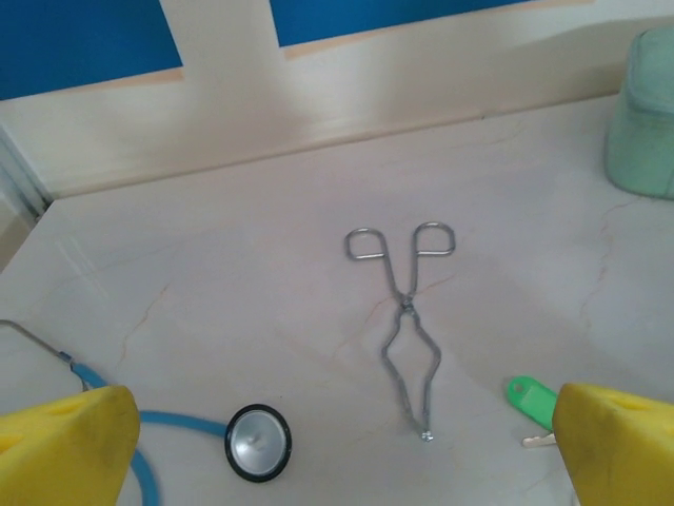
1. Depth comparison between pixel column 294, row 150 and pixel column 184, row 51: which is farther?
pixel column 294, row 150
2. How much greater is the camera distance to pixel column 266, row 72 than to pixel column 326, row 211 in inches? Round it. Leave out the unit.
3
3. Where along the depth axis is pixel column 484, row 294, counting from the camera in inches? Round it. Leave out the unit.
13
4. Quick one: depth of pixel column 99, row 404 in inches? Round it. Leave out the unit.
3
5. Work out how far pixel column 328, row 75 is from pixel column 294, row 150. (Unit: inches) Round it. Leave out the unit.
4
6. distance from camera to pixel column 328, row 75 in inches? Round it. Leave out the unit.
22
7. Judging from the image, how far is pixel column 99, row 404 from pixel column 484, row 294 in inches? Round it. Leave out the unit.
12
